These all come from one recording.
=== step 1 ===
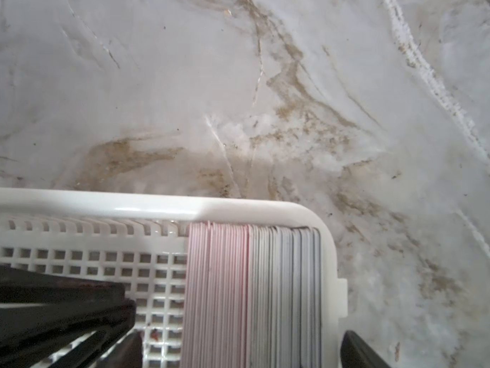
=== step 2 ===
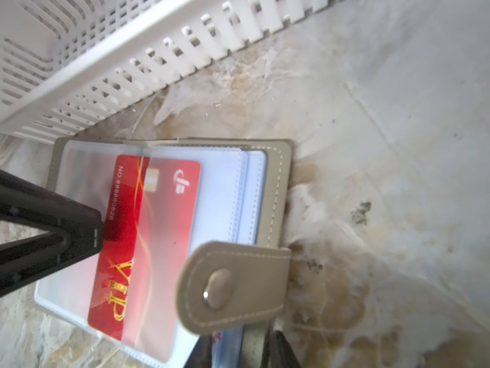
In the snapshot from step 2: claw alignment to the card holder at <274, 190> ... Right by 0.01 m; up by 0.05 m
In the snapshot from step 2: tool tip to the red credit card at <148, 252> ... 0.06 m
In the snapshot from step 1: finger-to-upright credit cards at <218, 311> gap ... 0.03 m
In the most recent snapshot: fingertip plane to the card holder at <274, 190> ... 0.03 m
